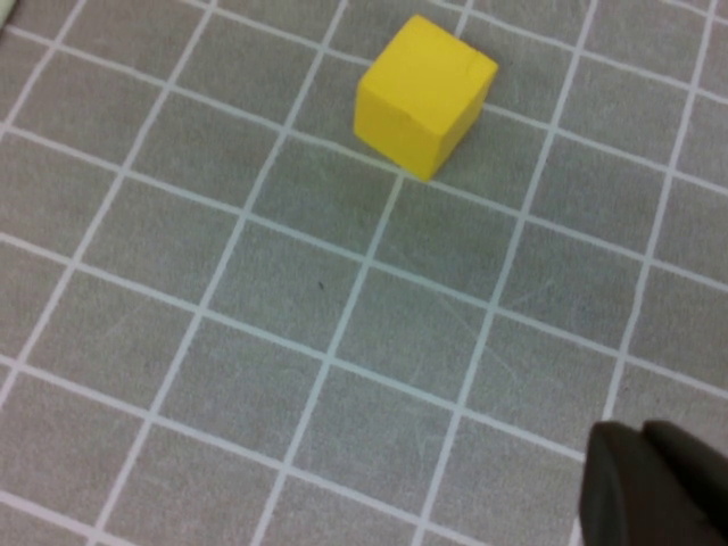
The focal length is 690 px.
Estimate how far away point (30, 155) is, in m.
0.258
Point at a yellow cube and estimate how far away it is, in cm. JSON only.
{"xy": [423, 93], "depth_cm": 23.6}
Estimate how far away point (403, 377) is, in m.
0.242
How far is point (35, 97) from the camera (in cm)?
26.5
